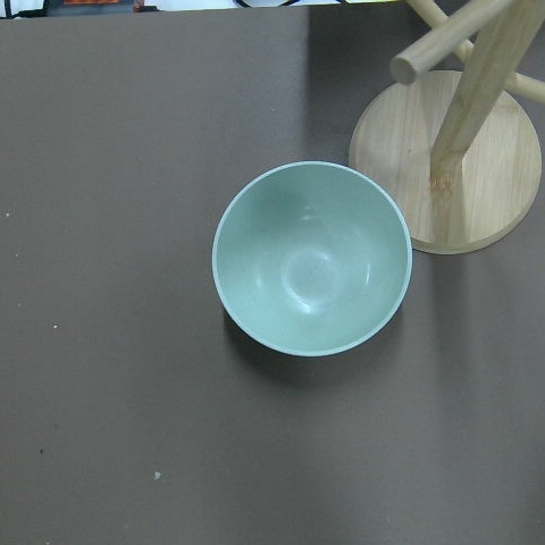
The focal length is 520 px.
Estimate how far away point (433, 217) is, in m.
0.404
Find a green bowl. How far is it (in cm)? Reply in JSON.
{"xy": [313, 256], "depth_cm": 40.1}
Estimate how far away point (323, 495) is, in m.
0.378
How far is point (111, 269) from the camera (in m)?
0.413
